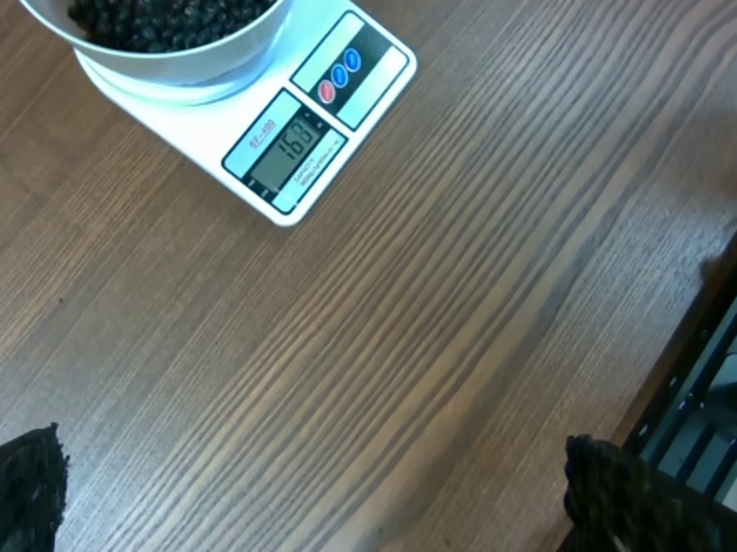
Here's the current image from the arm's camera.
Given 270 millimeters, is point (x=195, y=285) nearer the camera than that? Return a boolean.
False

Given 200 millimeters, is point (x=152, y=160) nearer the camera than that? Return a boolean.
False

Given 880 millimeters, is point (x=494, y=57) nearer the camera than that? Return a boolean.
True

